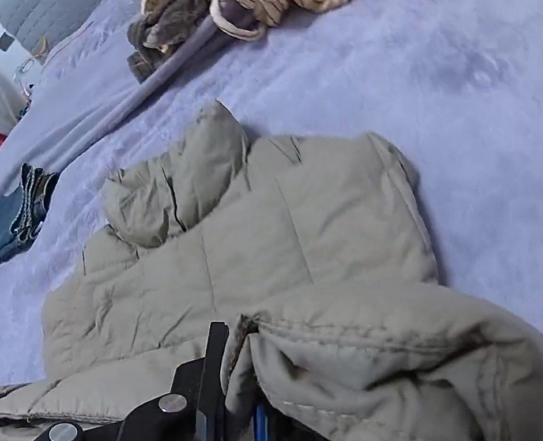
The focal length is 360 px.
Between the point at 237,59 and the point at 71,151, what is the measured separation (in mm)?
459

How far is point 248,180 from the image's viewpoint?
1.277 feet

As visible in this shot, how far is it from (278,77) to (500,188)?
1.139 ft

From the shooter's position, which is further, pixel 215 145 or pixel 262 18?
pixel 262 18

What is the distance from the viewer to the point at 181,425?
69 millimetres

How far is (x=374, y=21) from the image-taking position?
17.58 inches

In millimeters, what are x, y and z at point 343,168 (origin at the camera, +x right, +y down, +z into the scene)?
(67, -49, 321)

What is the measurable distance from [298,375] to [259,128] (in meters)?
0.419

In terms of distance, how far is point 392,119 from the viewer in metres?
0.365

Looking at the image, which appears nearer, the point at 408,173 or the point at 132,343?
the point at 408,173

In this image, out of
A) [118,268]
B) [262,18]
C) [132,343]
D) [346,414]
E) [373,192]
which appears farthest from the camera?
[262,18]

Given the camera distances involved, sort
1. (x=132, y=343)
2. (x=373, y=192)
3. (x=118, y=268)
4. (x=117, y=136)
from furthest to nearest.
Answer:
(x=117, y=136) → (x=118, y=268) → (x=132, y=343) → (x=373, y=192)

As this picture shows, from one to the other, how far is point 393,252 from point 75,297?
0.428m

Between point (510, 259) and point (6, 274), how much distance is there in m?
0.961

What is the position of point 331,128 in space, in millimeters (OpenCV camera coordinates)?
(71, -108, 401)

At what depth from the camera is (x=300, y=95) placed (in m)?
0.452

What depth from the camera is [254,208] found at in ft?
1.160

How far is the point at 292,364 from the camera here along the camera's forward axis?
2.92 inches

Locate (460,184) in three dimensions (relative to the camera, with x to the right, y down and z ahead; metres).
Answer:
(0.179, -0.036, 0.299)

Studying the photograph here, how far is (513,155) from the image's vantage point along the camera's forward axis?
11.07 inches

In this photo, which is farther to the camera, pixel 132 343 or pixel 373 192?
pixel 132 343

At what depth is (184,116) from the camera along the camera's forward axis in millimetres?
560

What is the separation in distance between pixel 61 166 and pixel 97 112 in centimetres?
16.8
